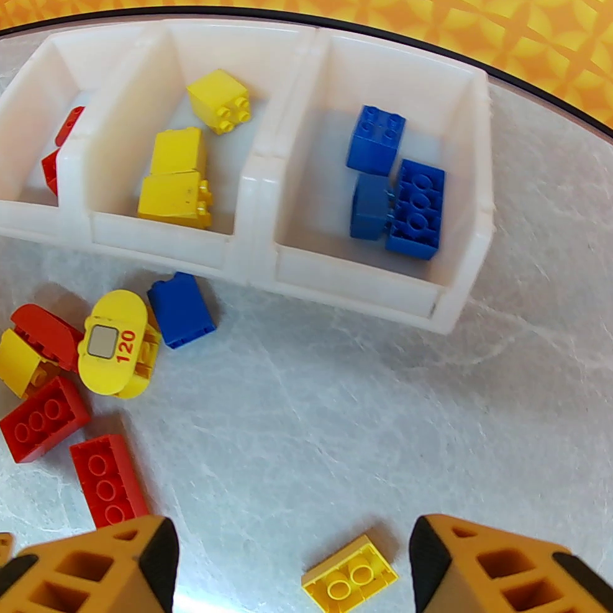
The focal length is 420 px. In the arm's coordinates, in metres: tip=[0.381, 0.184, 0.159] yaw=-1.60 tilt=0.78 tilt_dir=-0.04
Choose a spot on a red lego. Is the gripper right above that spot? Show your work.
Red lego: pixel (110, 485)
Where the gripper would land: (284, 478)
Offset right in the image ≈ -0.104 m
Offset up in the image ≈ -0.010 m
Image right, in the arm's axes = (cos(yaw), sin(yaw)) = (cos(-1.60), sin(-1.60)) = (-0.029, -1.000)
Image up, in the arm's axes = (-sin(yaw), cos(yaw)) = (1.000, -0.029)
Move = offset right * image right + offset up * image up = -0.104 * (-0.029, -1.000) + (-0.010) * (1.000, -0.029) = (-0.007, 0.104) m
Goal = tip + move = (0.381, 0.184) + (-0.007, 0.104) = (0.374, 0.288) m
Length of the move = sqrt((-0.007)^2 + 0.104^2) = 0.104 m
Lined up (within 0.02 m)? 0.104 >= 0.02, so no
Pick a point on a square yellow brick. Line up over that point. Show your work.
Square yellow brick: pixel (220, 99)
Where the gripper would land: (284, 478)
Offset right in the image ≈ -0.045 m
Offset up in the image ≈ 0.252 m
Image right, in the arm's axes = (cos(yaw), sin(yaw)) = (cos(-1.60), sin(-1.60)) = (-0.029, -1.000)
Image up, in the arm's axes = (-sin(yaw), cos(yaw)) = (1.000, -0.029)
Move = offset right * image right + offset up * image up = -0.045 * (-0.029, -1.000) + 0.252 * (1.000, -0.029) = (0.253, 0.038) m
Goal = tip + move = (0.381, 0.184) + (0.253, 0.038) = (0.634, 0.222) m
Length of the move = sqrt(0.253^2 + 0.038^2) = 0.256 m
Lined up before the move (within 0.02 m)? 0.256 >= 0.02, so no
